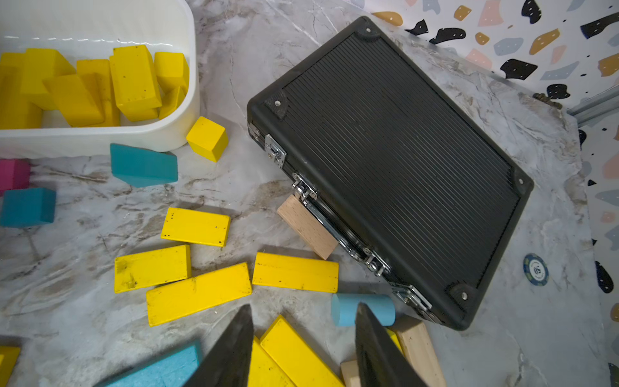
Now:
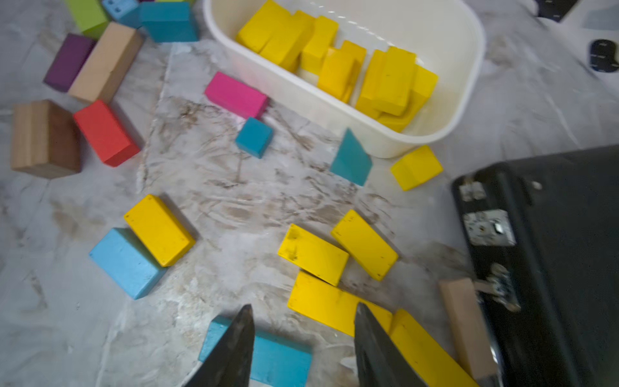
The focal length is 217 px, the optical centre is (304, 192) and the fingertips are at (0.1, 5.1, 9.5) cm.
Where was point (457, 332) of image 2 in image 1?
[303, 237]
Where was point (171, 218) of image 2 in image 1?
out of view
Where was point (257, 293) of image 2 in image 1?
[122, 338]
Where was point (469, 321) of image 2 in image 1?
[305, 224]
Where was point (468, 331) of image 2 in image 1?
[307, 231]
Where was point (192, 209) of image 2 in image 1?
out of view
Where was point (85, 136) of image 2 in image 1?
out of view
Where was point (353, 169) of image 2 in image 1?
[155, 174]
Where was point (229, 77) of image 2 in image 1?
out of view
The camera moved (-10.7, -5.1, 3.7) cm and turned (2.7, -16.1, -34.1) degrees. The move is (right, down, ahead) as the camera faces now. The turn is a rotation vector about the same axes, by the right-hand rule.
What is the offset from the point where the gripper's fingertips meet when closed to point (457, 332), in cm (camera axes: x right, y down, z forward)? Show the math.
Same point in image 1: (303, 237)
Lens distortion: small
Without the rotation = (303, 237) rotated by (-2.7, 16.1, 34.1) degrees = (333, 258)
Shift in x = 333 - 457 = -124 px
Pixels from centre = 333 - 304 = 29 px
Depth = (focal length * move right - pixels from centre * move ahead) / shift = (217 * (-10.7) - 29 * 3.7) / (-124) = (-2321.9 - 107.3) / (-124) = -2429.2 / (-124) = 19.6 cm
Right of the camera ≈ 13.8 cm
Down from the camera ≈ 11.9 cm
Offset = (right, down, depth) - fingertips = (13.8, 11.9, 19.6) - (0.1, 5.1, 9.5) = (13.7, 6.8, 10.1) cm
Between the fingers? no
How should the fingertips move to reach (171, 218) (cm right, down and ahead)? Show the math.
Same point in image 1: out of view, so can't triangulate
Depth by eye ≈ 19.8 cm
Right of the camera ≈ -12.2 cm
Down from the camera ≈ 2.2 cm
Offset = (right, down, depth) - fingertips = (-12.2, 2.2, 19.8) - (0.1, 5.1, 9.5) = (-12.3, -2.9, 10.3) cm
Between the fingers? no
